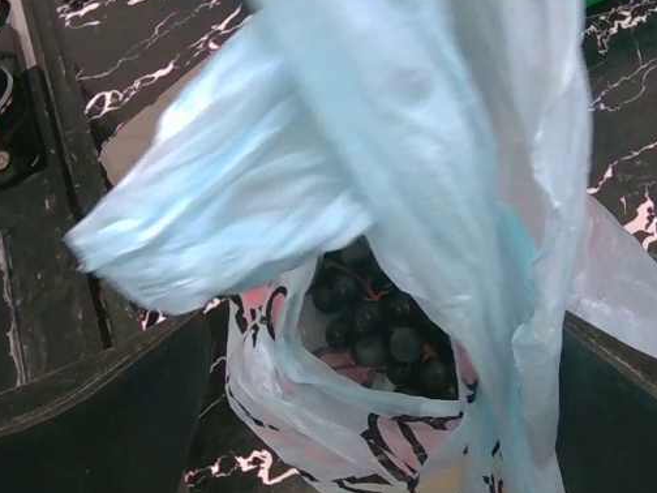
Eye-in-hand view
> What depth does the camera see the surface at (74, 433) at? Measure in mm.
86 millimeters.
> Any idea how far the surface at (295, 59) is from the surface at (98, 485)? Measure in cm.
7.4 centimeters.
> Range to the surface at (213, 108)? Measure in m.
0.085 meters.
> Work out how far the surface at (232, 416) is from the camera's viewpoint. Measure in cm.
35.9 centimeters.
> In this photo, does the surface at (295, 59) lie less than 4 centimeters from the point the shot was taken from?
No.
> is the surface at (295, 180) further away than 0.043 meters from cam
Yes.
